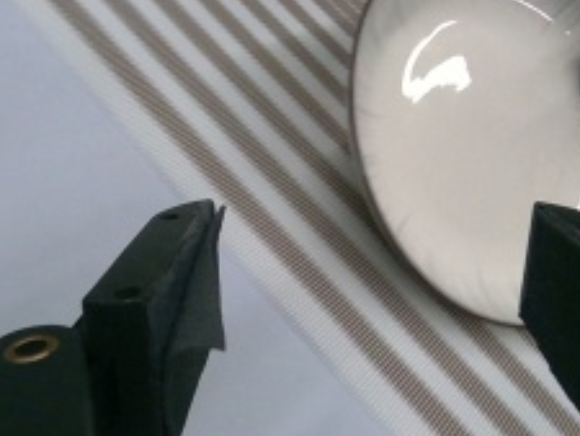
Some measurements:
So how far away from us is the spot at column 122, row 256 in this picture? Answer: 82 millimeters
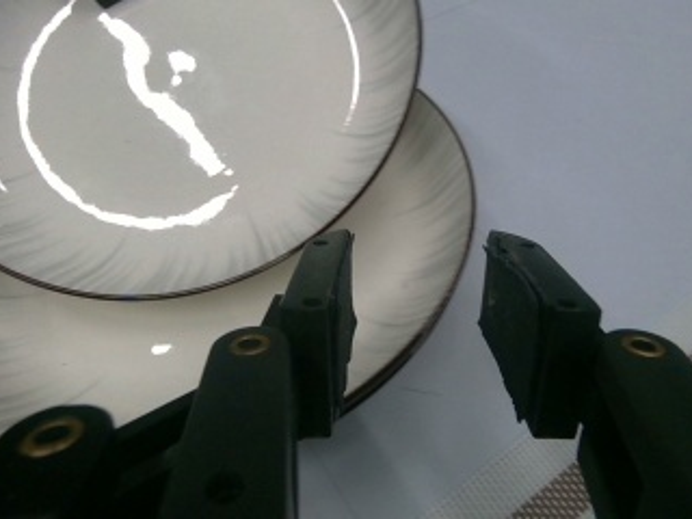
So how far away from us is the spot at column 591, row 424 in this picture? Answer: 67 millimeters
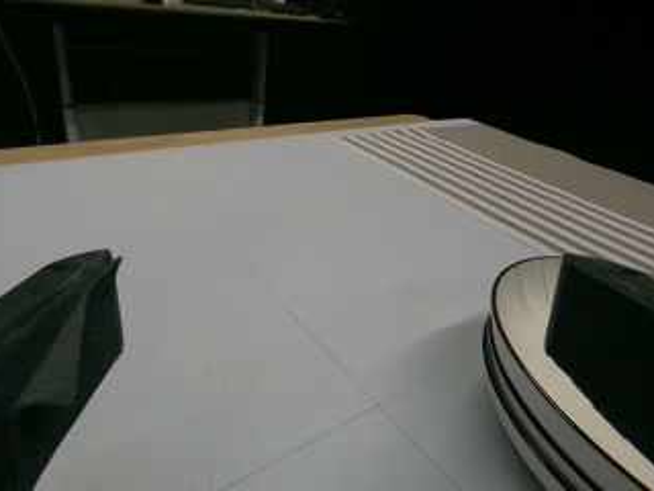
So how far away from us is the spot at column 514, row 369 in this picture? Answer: 176 millimeters
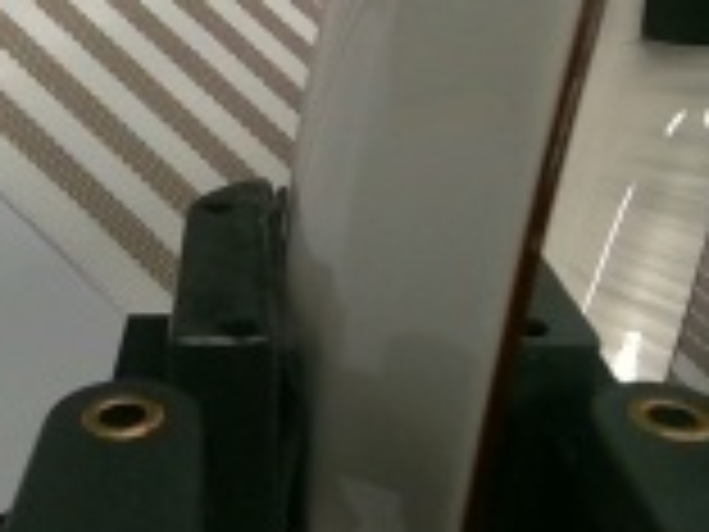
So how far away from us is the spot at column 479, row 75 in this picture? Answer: 67 millimeters
